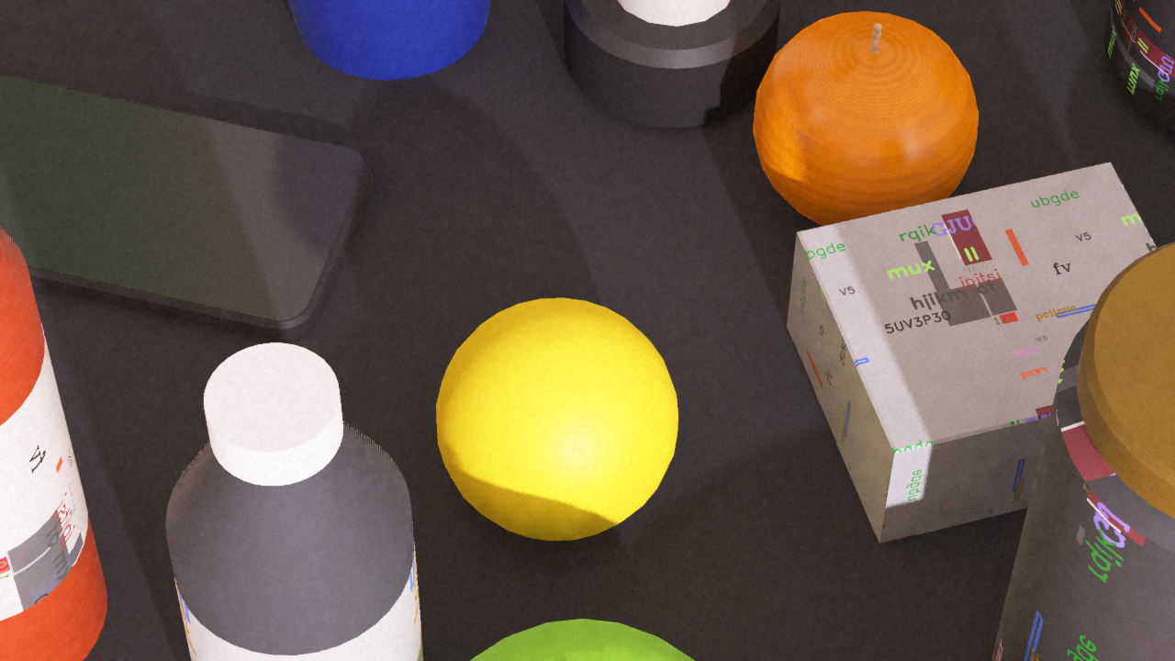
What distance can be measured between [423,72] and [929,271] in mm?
194

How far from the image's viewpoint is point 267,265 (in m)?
0.815

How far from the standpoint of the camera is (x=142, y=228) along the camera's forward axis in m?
0.824

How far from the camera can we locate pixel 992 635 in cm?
74.8

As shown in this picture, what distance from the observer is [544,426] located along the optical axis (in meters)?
0.717

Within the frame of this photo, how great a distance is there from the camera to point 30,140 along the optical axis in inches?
33.27

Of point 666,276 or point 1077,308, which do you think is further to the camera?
point 666,276

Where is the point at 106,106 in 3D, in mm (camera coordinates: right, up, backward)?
(-151, 70, -854)

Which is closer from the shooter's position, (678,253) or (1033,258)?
(1033,258)

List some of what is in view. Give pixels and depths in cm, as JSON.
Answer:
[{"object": "bottle", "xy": [291, 523], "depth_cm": 61.3}, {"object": "ball", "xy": [556, 419], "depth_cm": 71.7}]

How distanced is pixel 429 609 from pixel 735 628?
85 millimetres

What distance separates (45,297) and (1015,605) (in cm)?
30.9

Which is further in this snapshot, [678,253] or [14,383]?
[678,253]

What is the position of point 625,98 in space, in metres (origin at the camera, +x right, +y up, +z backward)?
(0.012, 0.072, -0.850)

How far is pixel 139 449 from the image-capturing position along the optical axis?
784 mm

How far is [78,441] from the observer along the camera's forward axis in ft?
2.578

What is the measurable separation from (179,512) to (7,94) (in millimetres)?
268

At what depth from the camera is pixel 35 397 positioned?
0.657 metres
